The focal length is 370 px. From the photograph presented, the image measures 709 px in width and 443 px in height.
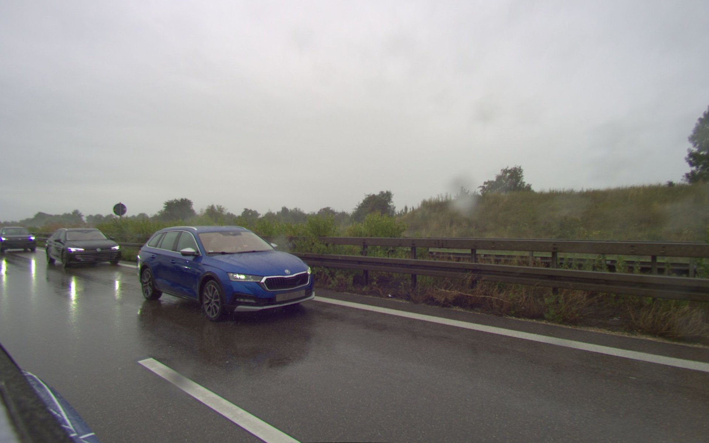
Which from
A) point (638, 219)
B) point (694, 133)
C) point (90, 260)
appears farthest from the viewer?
point (694, 133)

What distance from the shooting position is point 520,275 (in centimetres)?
616

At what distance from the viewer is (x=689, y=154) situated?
125 ft

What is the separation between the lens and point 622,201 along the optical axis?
2972 cm

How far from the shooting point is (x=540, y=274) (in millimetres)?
6021

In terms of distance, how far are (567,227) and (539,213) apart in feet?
15.4

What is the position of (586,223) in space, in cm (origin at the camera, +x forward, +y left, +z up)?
(2796, -1801, -24)

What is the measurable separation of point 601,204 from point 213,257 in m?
33.4

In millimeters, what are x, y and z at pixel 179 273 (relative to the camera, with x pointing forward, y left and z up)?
(6460, 2970, -908)

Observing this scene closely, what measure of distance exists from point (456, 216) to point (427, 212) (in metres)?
2.87

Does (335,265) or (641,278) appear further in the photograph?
(335,265)

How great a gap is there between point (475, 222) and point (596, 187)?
10769 millimetres

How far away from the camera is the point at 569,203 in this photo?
31933mm

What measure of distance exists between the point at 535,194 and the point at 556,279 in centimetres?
3428

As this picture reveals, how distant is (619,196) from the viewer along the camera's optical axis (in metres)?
30.4

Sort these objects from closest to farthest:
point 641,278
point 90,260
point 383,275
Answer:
point 641,278 → point 383,275 → point 90,260

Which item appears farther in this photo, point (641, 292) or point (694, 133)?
point (694, 133)

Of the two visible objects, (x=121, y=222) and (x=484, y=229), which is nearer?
(x=121, y=222)

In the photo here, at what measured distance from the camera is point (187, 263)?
6.38 meters

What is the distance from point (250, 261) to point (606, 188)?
3583 cm

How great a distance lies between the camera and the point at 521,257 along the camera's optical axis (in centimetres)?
871

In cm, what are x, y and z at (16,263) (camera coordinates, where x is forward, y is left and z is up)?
(2417, 2181, -279)

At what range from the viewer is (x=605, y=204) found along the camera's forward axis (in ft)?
99.0
